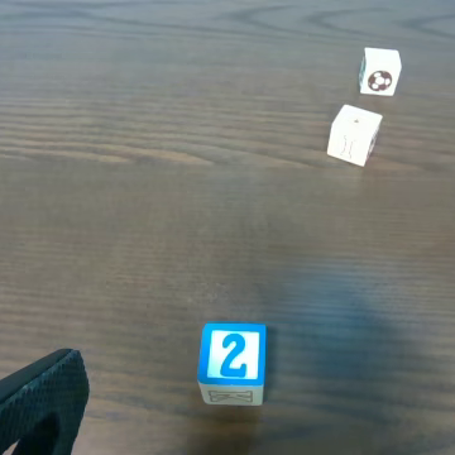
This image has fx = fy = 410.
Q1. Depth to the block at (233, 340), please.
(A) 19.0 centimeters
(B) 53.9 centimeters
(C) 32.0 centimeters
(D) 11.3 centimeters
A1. (A)

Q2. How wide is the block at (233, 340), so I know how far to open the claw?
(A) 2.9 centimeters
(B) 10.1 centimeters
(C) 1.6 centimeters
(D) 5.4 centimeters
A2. (A)

